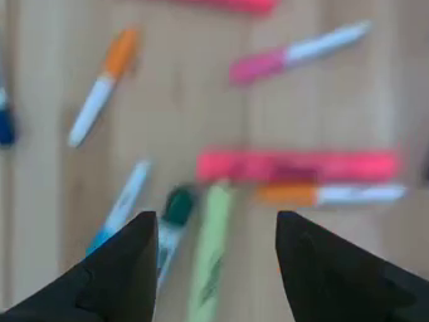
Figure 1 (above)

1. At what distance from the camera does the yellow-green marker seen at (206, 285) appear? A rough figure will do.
Looks like 0.26 metres.
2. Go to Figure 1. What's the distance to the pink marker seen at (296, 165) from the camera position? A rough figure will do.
0.25 metres or so.
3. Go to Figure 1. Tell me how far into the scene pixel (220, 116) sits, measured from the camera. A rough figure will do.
That's 0.27 metres.
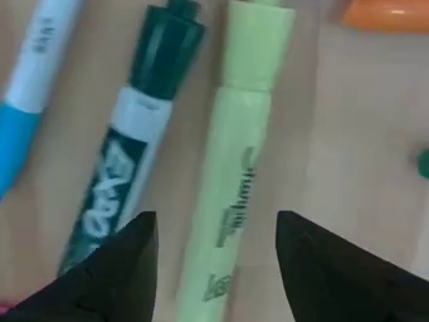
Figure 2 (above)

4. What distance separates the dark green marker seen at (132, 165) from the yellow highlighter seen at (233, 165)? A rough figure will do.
Estimated: 0.03 metres.
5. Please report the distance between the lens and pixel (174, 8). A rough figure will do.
The camera is 0.11 metres from pixel (174, 8).
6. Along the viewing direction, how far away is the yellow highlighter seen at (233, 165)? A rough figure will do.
About 0.12 metres.
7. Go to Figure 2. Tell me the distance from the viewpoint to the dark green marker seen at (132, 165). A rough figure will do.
About 0.12 metres from the camera.
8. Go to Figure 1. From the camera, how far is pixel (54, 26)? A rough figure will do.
Roughly 0.28 metres from the viewpoint.
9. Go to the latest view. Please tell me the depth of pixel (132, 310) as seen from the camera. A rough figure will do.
About 0.07 metres from the camera.
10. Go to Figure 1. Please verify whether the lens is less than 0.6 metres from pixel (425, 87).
yes
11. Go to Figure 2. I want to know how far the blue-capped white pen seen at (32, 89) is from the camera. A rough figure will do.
About 0.12 metres from the camera.
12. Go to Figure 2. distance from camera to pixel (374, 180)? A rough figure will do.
I'd estimate 0.15 metres.
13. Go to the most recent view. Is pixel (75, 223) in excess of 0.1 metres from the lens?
yes
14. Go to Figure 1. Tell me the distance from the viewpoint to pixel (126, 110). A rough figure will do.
About 0.28 metres from the camera.
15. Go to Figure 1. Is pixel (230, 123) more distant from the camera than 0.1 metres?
yes
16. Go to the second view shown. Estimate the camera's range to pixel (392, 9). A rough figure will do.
Approximately 0.12 metres.
